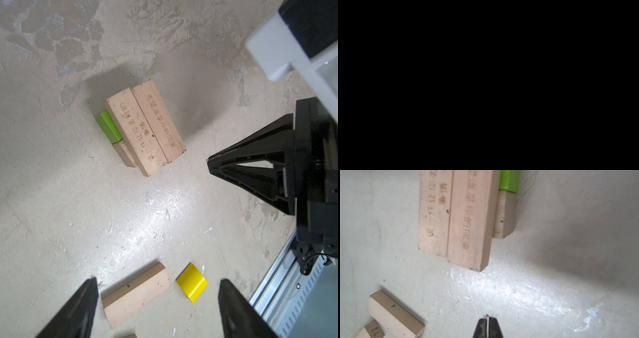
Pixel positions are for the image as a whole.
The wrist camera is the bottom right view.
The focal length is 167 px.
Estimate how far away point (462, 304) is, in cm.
16.5
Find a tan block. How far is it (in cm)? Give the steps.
Pixel: (505, 214)
Edges: (503, 238), (509, 192)
Span in the image = sqrt((509 - 503)**2 + (238 - 192)**2) = 46 px
True span ~ 2.9 cm
Depth = focal length * true span / span in the image = 167 * 2.9 / 46 = 10.5 cm
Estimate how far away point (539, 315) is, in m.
0.137
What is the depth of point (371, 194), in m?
0.190
